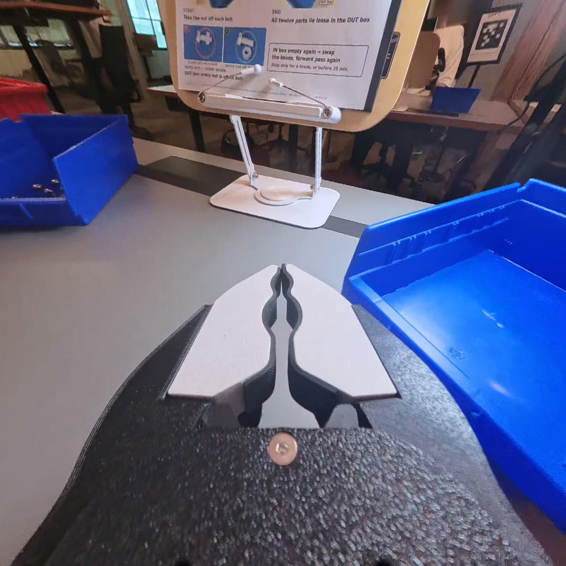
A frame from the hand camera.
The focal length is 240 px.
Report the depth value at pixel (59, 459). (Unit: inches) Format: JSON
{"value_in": 6.7}
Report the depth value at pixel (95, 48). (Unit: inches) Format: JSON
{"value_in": 104.0}
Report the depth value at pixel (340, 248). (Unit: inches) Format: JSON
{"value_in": 14.3}
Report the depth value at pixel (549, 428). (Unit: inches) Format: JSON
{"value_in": 7.5}
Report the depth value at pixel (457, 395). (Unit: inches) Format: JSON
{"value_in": 6.5}
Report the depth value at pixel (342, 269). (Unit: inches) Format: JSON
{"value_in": 12.9}
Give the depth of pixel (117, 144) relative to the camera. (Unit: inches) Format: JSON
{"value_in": 18.5}
